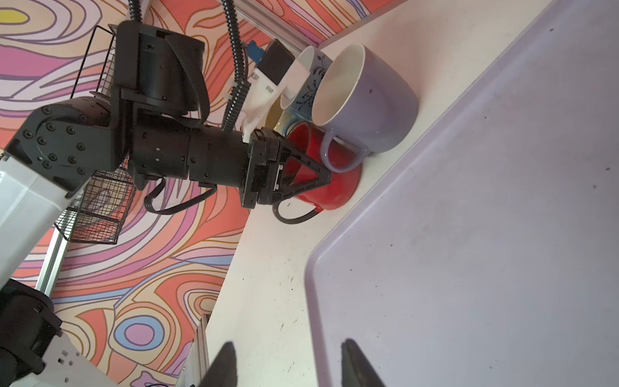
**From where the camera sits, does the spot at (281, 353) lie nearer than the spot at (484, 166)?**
no

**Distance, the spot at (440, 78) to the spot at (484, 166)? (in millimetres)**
Just about 117 millimetres.

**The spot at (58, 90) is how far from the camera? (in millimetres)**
517 millimetres from the camera.

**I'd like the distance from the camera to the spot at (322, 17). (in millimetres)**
593 millimetres or so.

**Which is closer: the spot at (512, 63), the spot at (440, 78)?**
Pretty sure it's the spot at (512, 63).

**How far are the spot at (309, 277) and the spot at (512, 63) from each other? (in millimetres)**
It comes to 286 millimetres.

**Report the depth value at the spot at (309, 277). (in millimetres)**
Close to 360 millimetres.

